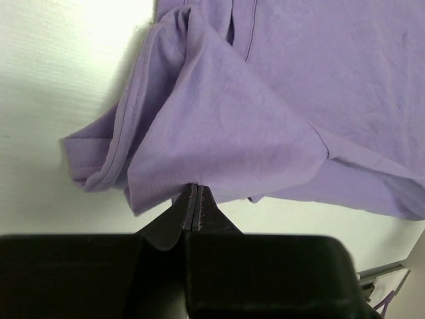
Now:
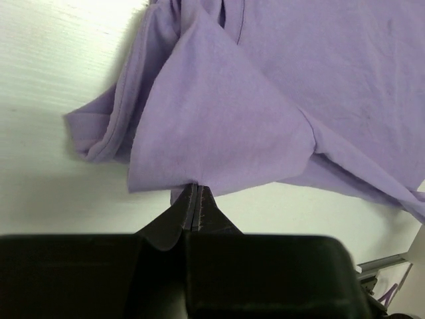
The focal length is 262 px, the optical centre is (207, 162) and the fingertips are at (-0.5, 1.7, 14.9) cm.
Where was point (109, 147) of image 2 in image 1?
[108, 177]
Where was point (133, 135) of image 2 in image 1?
[132, 157]
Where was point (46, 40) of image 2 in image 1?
[41, 63]
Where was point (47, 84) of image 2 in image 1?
[42, 108]
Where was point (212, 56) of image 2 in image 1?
[219, 74]
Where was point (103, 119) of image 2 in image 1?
[102, 144]
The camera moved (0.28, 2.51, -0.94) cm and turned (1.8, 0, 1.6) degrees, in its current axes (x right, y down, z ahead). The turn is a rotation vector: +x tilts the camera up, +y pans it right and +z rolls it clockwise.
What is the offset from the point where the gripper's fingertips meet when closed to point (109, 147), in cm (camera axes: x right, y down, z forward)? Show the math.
Same point in image 1: (108, 177)
Lens distortion: small
Without the rotation = (108, 177) rotated by (-1.8, 0, -1.6) degrees = (108, 188)
Disparity in y = 188 - 147 = 41 px
Pixels from centre = 188 - 162 = 26 px
Depth = (focal length × move down - pixels from centre × move ahead) / disparity = (262 × 2.51 - 26 × (-0.94)) / 41 = (657.62 - (-24.44)) / 41 = 682.06 / 41 = 16.6 cm
Right of the camera = (x - centre x) × depth / focal length = (109 - 207) × 16.6 / 262 = -6.2 cm
Down from the camera = (y - centre y) × depth / focal length = (147 - 162) × 16.6 / 262 = -1.0 cm
Offset = (right, down, depth) - fingertips = (-6.2, -1.0, 16.6) - (-0.5, 1.7, 14.9) = (-5.7, -2.7, 1.7) cm
Between the fingers? no
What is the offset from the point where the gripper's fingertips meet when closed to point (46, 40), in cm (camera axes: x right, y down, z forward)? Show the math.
Same point in image 1: (41, 63)
Lens distortion: small
Without the rotation = (41, 63) rotated by (-1.8, 0, -1.6) degrees = (40, 77)
Disparity in y = 77 - 40 = 37 px
Pixels from centre = 77 - 162 = -85 px
Depth = (focal length × move down - pixels from centre × move ahead) / disparity = (262 × 2.51 - (-85) × (-0.94)) / 37 = (657.62 - 79.9) / 37 = 577.72 / 37 = 15.6 cm
Right of the camera ≈ -9.8 cm
Down from the camera ≈ -7.3 cm
Offset = (right, down, depth) - fingertips = (-9.8, -7.3, 15.6) - (-0.5, 1.7, 14.9) = (-9.3, -9.0, 0.7) cm
Between the fingers? no
